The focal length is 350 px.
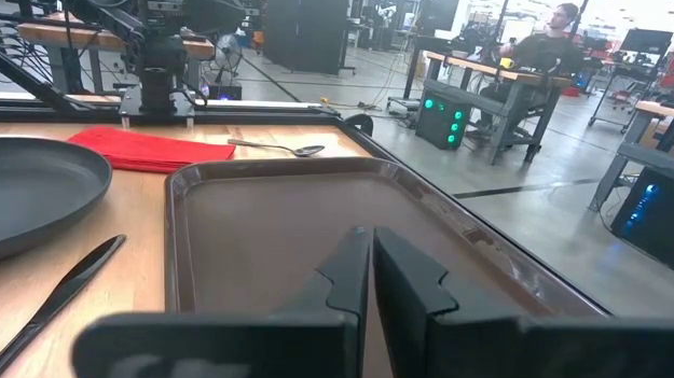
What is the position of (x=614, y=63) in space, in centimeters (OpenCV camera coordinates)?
(354.5, -161.4, 440.2)

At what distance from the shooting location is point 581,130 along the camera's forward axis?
16.525 ft

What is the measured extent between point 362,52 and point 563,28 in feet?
10.479

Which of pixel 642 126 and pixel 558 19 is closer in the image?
pixel 642 126

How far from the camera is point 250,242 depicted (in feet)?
1.208

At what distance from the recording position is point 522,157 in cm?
370.8

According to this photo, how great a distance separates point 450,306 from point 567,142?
210.93 inches

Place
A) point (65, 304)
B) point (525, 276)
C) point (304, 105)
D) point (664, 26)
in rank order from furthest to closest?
point (664, 26) → point (304, 105) → point (525, 276) → point (65, 304)

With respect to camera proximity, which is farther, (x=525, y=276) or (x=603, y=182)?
(x=603, y=182)

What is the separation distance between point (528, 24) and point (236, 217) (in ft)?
13.750

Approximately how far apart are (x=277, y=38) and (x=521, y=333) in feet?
19.183

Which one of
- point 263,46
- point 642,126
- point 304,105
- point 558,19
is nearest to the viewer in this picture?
point 304,105

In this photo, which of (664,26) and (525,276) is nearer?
(525,276)

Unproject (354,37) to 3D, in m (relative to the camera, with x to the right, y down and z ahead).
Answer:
(0.287, -2.537, 5.799)

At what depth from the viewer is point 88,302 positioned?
0.273 metres

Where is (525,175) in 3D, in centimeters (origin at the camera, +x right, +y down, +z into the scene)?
(177.4, -13.2, 325.9)

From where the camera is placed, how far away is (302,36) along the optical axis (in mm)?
5305

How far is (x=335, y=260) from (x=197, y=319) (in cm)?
4.7

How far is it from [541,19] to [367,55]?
2937 millimetres

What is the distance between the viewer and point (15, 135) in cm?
51.8

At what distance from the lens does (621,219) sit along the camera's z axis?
8.226ft

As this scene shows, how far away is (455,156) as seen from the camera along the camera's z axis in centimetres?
344.7

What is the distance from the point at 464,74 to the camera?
3.700m
